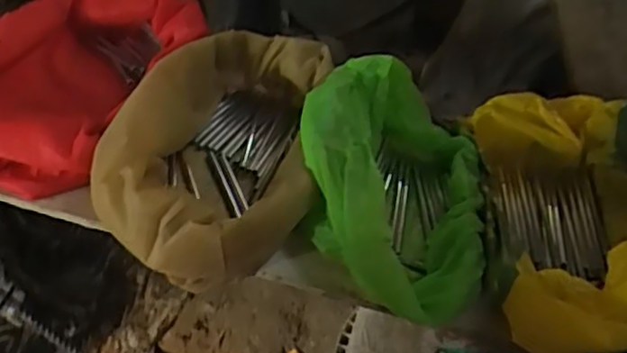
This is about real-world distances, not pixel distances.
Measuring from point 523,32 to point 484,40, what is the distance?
0.074 metres

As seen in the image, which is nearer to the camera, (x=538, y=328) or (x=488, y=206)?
(x=538, y=328)

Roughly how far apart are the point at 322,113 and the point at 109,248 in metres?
0.581

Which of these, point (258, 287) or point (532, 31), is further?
point (532, 31)

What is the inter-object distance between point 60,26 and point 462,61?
823 millimetres

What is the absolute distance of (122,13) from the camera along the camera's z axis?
710 mm

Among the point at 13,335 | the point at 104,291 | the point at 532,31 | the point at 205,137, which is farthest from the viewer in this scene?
the point at 532,31

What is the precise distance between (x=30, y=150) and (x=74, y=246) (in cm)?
48.4

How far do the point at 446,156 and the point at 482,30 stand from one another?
67.8cm

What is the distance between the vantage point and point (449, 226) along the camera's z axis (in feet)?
1.840

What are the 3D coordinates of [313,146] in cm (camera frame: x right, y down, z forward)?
(0.0, -2.6, 57.0)

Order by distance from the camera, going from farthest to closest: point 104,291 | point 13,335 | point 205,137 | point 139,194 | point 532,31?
1. point 532,31
2. point 104,291
3. point 13,335
4. point 205,137
5. point 139,194

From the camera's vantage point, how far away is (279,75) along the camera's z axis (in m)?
0.675

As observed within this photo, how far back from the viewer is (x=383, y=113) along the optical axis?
2.161 feet

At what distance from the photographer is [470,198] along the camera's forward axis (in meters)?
0.584

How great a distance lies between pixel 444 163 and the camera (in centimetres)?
65.9

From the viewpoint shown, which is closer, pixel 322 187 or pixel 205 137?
pixel 322 187

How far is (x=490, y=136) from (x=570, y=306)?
0.673 ft

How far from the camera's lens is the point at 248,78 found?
26.56 inches

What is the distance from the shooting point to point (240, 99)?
2.237 feet

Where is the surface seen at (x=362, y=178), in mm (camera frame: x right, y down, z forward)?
(41, 2, 562)

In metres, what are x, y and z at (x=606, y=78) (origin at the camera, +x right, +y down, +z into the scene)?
(0.366, -0.122, 0.832)

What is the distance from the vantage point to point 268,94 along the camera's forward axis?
2.275 feet
